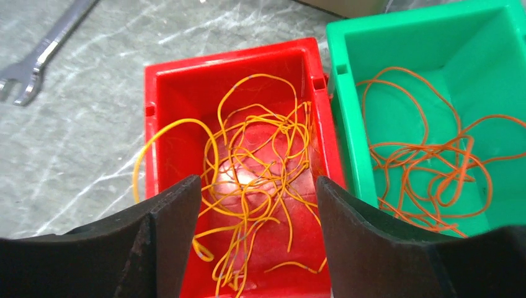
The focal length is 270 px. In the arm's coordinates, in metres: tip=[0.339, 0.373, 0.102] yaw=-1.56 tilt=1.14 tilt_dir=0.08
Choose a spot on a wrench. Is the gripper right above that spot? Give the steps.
Wrench: at (24, 71)
Where the gripper would land: (274, 195)
Gap right in the image ≈ -0.269 m
Gap up in the image ≈ 0.132 m
Image right, in the arm's axes = (cos(yaw), sin(yaw)) = (cos(-1.56), sin(-1.56)) = (0.011, -1.000)
Image up, in the arm's axes = (-sin(yaw), cos(yaw)) = (1.000, 0.011)
Move = gap right × image right + gap up × image up = -0.269 × (0.011, -1.000) + 0.132 × (1.000, 0.011) = (0.129, 0.270) m
Target = tip + move = (0.339, 0.373) + (0.129, 0.270) = (0.468, 0.643) m
Length of the move = √(0.129² + 0.270²) = 0.299 m
Lined up (within 0.02 m)? 0.299 ≥ 0.02, so no
